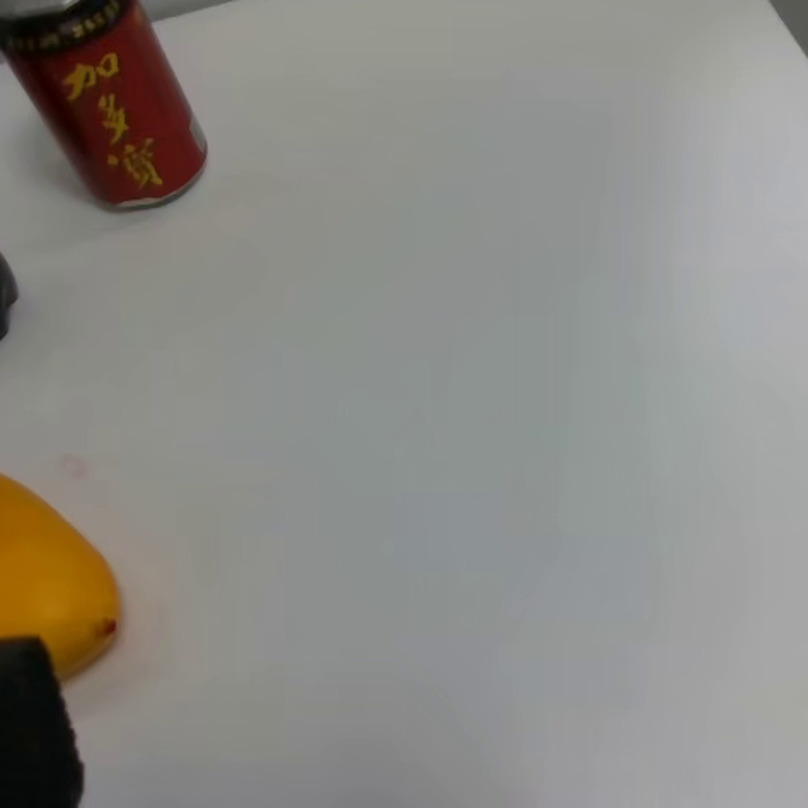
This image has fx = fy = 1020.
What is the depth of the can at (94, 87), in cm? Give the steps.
Actual size ~ 6.1 cm
Edge pixels: (40, 113), (165, 54)
Size in pixels = sqrt((165 - 40)**2 + (113 - 54)**2) = 138 px
Distance from the camera = focal length * actual size / size in pixels = 1020 * 6.1 / 138 = 45.1 cm
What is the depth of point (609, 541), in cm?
35.9
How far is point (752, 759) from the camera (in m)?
0.307
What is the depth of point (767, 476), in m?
0.368
